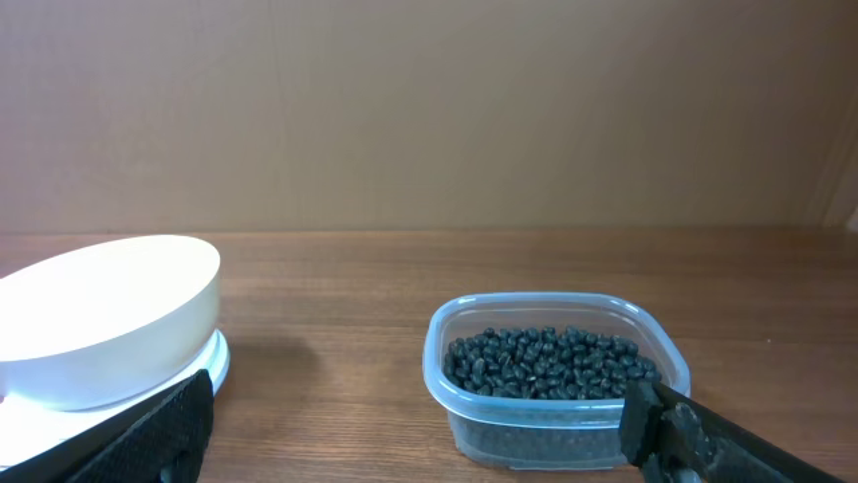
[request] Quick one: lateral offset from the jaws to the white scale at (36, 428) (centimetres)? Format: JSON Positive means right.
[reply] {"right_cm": -25.9}
